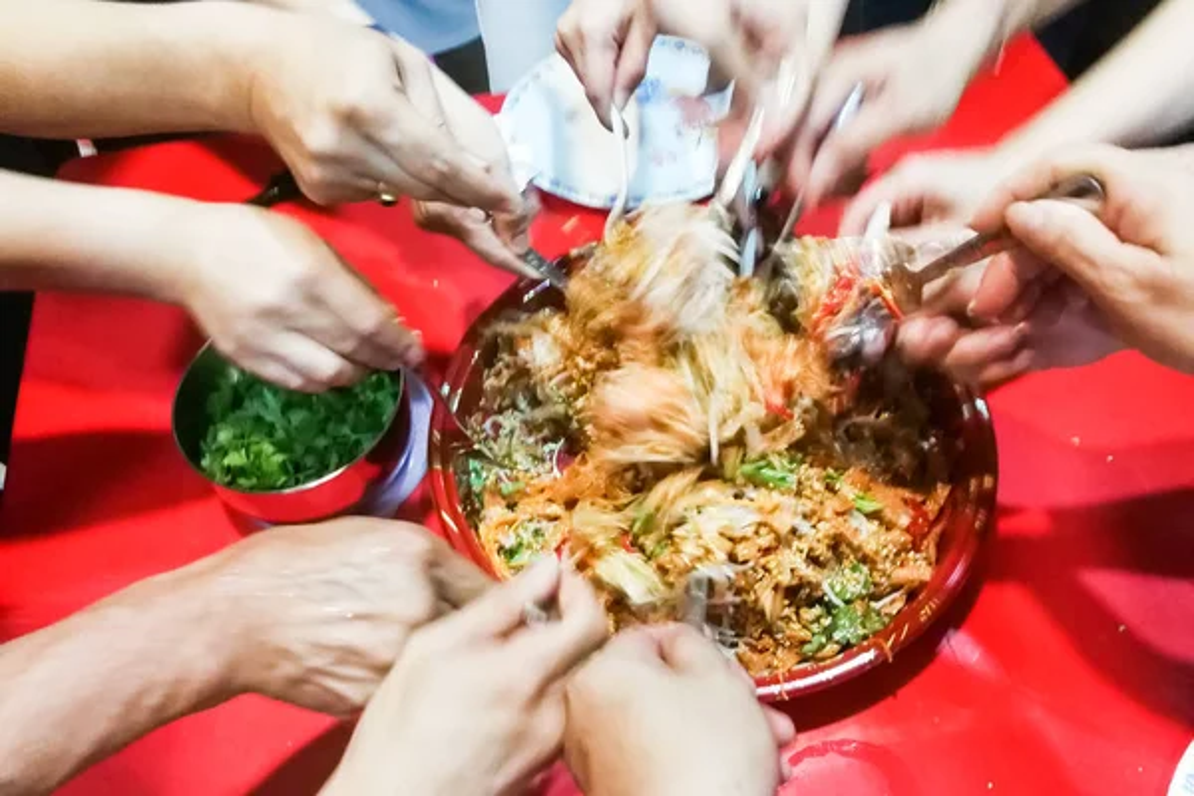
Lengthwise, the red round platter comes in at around 346 millimeters.
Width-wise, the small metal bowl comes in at 142 millimeters.
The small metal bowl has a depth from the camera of 908 millimeters.
